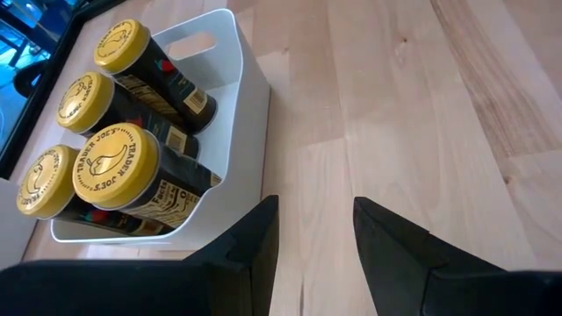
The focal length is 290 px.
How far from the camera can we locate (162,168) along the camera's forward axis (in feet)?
0.530

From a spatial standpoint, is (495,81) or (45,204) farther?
(495,81)

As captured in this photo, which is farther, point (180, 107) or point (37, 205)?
point (180, 107)

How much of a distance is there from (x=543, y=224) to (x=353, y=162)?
117 millimetres

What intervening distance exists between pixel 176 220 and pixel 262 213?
0.123m

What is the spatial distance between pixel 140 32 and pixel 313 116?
157 millimetres

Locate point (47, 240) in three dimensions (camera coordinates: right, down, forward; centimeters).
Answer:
(-28.1, 9.4, 33.5)

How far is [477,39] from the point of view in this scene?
22.6 cm

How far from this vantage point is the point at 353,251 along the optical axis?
194mm

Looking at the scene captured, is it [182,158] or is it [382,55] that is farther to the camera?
[382,55]

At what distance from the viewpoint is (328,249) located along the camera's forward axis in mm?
201

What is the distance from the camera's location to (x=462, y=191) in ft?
0.600

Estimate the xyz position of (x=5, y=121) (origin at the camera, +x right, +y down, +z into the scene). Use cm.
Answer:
(-48.8, -6.9, 49.4)

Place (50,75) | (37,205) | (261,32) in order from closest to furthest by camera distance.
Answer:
(37,205) < (261,32) < (50,75)

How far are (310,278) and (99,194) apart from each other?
141 mm

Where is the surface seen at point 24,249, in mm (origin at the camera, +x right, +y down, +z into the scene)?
(-312, 107, 339)

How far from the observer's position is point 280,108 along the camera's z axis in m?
0.277

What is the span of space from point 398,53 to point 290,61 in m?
0.107

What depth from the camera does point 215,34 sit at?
26.2 centimetres

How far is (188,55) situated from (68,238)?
7.57 inches

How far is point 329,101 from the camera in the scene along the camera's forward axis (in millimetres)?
257

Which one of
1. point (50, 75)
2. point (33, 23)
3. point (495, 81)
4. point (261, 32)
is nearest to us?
point (495, 81)

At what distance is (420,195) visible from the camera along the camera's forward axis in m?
0.192
